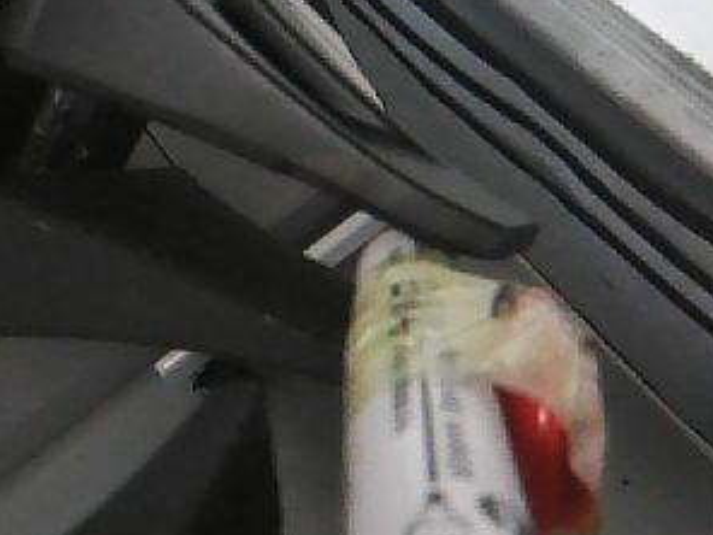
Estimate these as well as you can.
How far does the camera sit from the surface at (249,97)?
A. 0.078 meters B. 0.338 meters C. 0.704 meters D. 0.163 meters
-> D
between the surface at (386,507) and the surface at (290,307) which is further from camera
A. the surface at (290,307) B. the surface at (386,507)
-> A
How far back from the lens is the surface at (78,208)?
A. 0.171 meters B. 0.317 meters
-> A
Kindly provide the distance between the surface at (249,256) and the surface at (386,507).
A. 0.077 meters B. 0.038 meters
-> A
